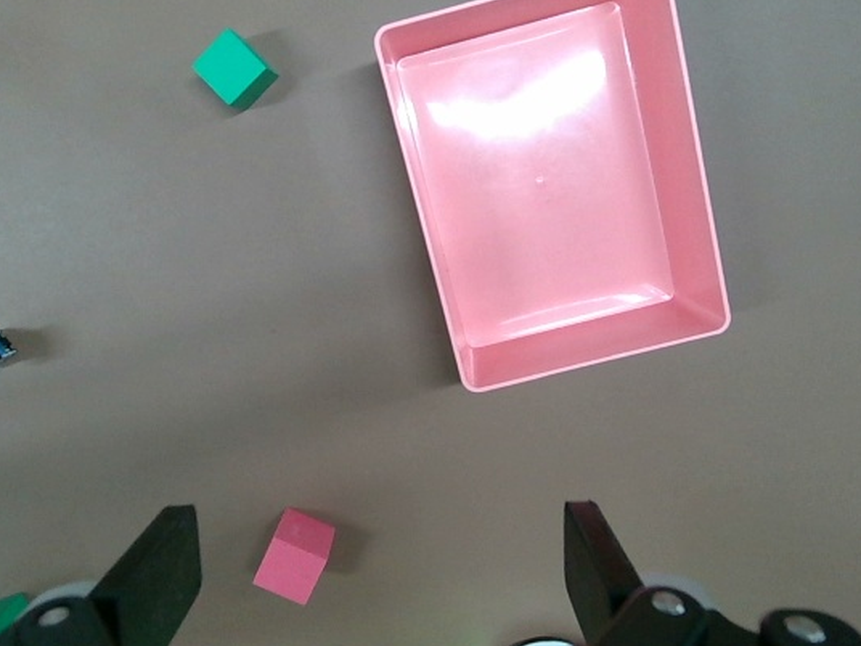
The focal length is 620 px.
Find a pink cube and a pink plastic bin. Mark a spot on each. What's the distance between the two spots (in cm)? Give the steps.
Pink cube: at (296, 556), depth ≈ 63.6 cm
Pink plastic bin: at (542, 106), depth ≈ 60.0 cm
Difference across the image ≈ 51.4 cm
Depth difference = 63.6 − 60.0 = 3.6 cm
Distance = √(difference across the image² + depth difference²) = √(51.4² + 3.6²) = 51.5 cm
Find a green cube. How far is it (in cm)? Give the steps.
Pixel: (232, 66)
Edges: (214, 91), (254, 51)
Size in pixels = √((254 − 214)² + (91 − 51)²) = 57 px
Real size ≈ 5.1 cm
Depth = focal length × real size / size in pixels = 620 × 5.1 / 57 = 55.5 cm
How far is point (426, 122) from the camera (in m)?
0.605
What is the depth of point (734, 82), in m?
0.592
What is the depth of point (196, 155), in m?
0.616
